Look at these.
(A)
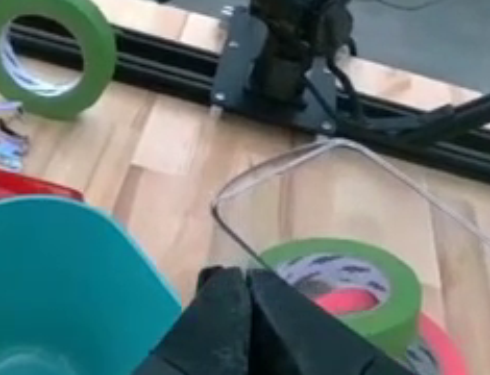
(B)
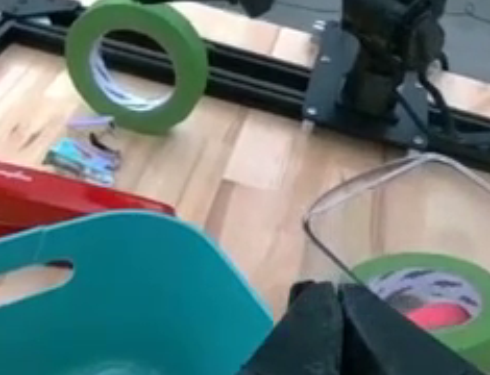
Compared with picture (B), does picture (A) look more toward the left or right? right
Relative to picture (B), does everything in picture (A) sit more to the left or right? left
